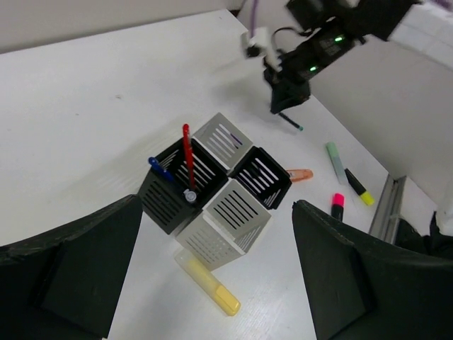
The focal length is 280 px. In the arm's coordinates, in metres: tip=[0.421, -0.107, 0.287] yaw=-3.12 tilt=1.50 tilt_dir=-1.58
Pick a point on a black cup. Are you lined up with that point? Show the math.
Black cup: at (159, 205)
Spot straight below the gripper: (128, 296)
Gap right in the picture ≈ 0.010 m
Gap up in the picture ≈ 0.107 m
Picture right, in the arm's axes = (cos(yaw), sin(yaw)) = (cos(-3.12), sin(-3.12)) = (-1.000, -0.022)
Picture up, in the arm's axes = (-sin(yaw), cos(yaw)) = (0.022, -1.000)
Move = gap right × picture right + gap up × picture up = 0.010 × (-1.000, -0.022) + 0.107 × (0.022, -1.000) = (-0.008, -0.107) m
Target = tip + move = (0.421, -0.107) + (-0.008, -0.107) = (0.413, -0.214) m
Distance to move = √((-0.008)² + (-0.107)²) = 0.107 m
Lined up (within 0.02 m)? 0.107 ≥ 0.02, so no
